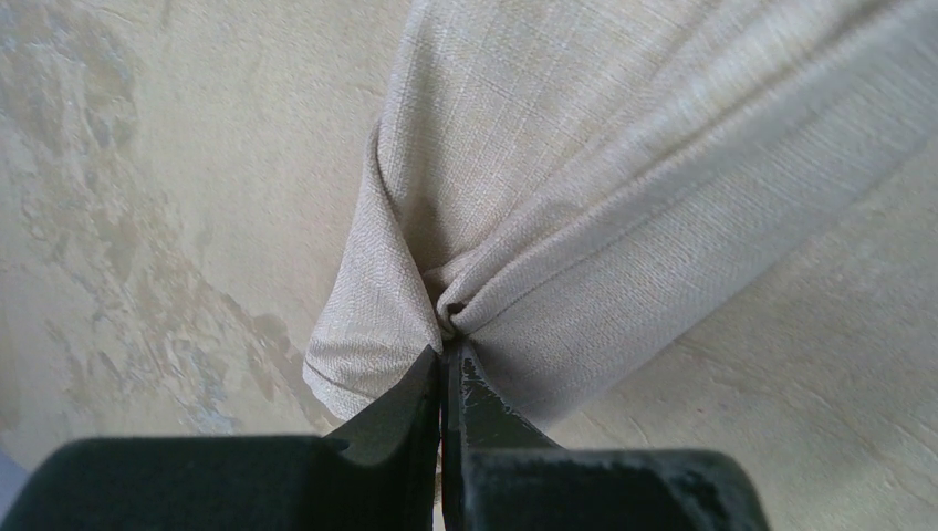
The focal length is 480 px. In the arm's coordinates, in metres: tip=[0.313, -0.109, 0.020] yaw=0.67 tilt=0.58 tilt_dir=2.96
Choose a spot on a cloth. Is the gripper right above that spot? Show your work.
Cloth: pixel (619, 144)
Spot straight below the gripper: (465, 333)
Error right in the picture: about 0.043 m
Error up in the picture: about 0.065 m
Picture right, in the arm's axes = (cos(yaw), sin(yaw)) = (cos(0.67), sin(0.67)) = (0.784, 0.621)
Picture up, in the arm's axes = (-sin(yaw), cos(yaw)) = (-0.621, 0.784)
Move = error right * picture right + error up * picture up = 0.043 * (0.784, 0.621) + 0.065 * (-0.621, 0.784) = (-0.007, 0.078) m
New position = tip + move = (0.313, -0.109) + (-0.007, 0.078) = (0.306, -0.031) m
Distance to move = sqrt((-0.007)^2 + 0.078^2) = 0.078 m
Lined up (within 0.02 m)? 0.078 >= 0.02, so no
